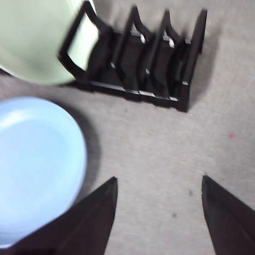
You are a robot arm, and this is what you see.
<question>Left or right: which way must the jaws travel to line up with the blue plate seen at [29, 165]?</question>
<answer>left</answer>
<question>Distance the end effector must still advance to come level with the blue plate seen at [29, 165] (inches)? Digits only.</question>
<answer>7.4</answer>
